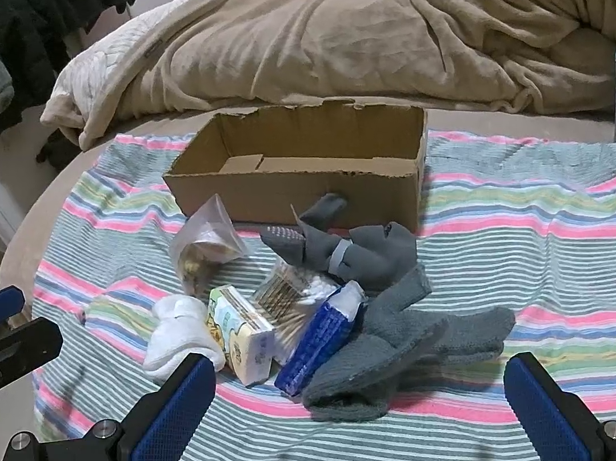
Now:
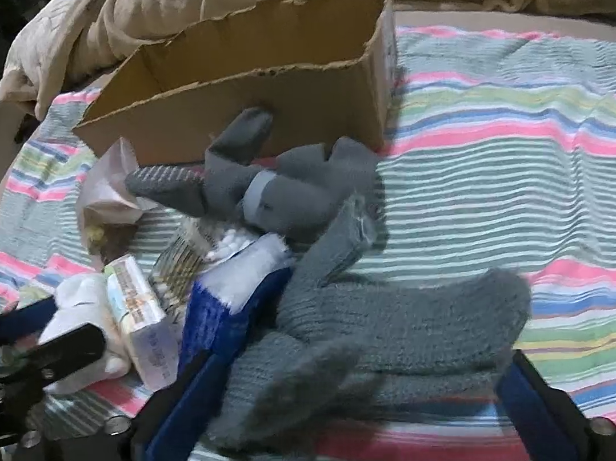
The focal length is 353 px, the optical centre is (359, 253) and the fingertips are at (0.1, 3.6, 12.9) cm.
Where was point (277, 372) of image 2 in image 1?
[374, 353]
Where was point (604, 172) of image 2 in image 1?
[568, 250]
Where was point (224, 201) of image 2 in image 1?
[318, 256]
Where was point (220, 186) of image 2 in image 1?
[317, 246]
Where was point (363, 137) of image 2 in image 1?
[404, 222]
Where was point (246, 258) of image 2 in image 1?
[347, 293]
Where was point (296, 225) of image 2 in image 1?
[363, 278]
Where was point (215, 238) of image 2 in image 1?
[306, 280]
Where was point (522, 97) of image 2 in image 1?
[513, 196]
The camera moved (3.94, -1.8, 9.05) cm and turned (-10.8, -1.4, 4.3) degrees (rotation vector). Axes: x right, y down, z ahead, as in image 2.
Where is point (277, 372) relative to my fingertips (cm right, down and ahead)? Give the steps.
Same point in image 1: (374, 353)
Lens distortion: small
Without the rotation = (374, 353) rotated by (10.8, 1.4, -4.3) degrees = (387, 282)
Parallax in x = 387 - 277 = 110 px
Pixels from centre = 387 - 359 = 28 px
Depth = (focal length · move right - pixels from centre · move ahead) / parallax = (353 · 3.94 - 28 · 9.05) / 110 = (1390.82 - 253.4) / 110 = 1137.42 / 110 = 10.3 cm
Right of the camera ≈ -2.6 cm
Down from the camera ≈ 3.7 cm
From the fingertips = (right, down, depth) - fingertips = (-2.6, 3.7, 10.3) - (0.1, 3.6, 12.9) = (-2.7, 0.1, -2.6) cm
Between the fingers? maybe
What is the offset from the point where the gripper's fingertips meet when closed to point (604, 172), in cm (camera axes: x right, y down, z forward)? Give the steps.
Same point in image 1: (568, 250)
Lens distortion: too large to triangulate
Depth by eye ≈ 18.0 cm
Right of the camera ≈ 15.5 cm
Down from the camera ≈ -5.1 cm
From the fingertips = (right, down, depth) - fingertips = (15.5, -5.1, 18.0) - (0.1, 3.6, 12.9) = (15.4, -8.7, 5.1) cm
Between the fingers? no
